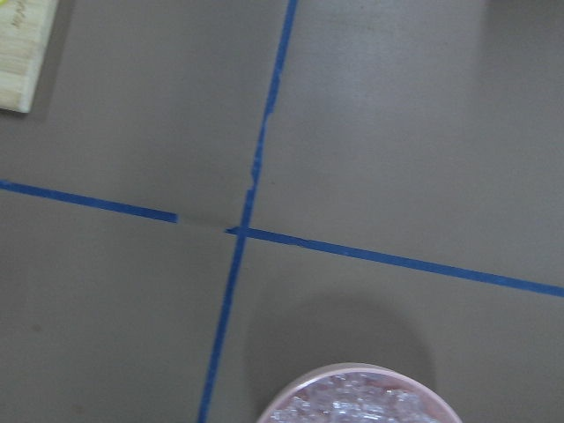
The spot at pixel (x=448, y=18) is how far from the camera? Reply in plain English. Along the camera's viewing axis, the spot at pixel (x=448, y=18) is 451 mm out.
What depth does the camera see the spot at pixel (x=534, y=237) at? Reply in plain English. The spot at pixel (x=534, y=237) sits 440 mm from the camera.
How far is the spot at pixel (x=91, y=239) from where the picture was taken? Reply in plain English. The distance between the lens and the spot at pixel (x=91, y=239) is 440 mm.
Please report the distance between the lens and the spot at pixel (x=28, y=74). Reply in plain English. The spot at pixel (x=28, y=74) has a depth from the camera of 432 mm.
